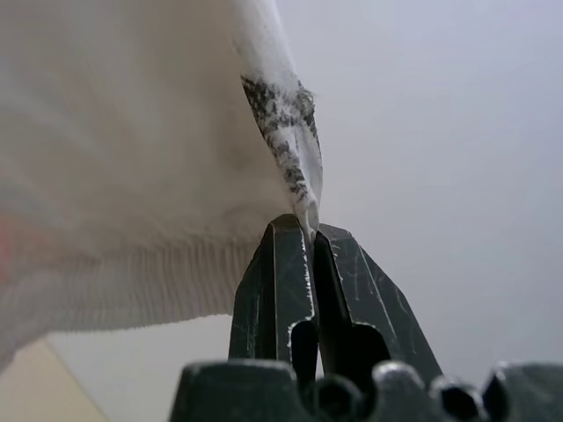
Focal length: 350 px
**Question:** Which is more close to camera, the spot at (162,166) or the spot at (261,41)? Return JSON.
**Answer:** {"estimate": "spot at (261,41)"}

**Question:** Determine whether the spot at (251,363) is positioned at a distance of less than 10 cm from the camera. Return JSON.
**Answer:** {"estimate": true}

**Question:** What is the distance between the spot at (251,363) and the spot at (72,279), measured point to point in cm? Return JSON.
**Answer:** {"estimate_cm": 11.0}

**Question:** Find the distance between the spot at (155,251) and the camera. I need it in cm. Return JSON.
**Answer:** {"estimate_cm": 12.2}

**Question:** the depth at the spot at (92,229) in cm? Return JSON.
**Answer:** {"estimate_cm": 12.3}

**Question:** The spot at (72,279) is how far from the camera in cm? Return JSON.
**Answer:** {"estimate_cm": 13.1}

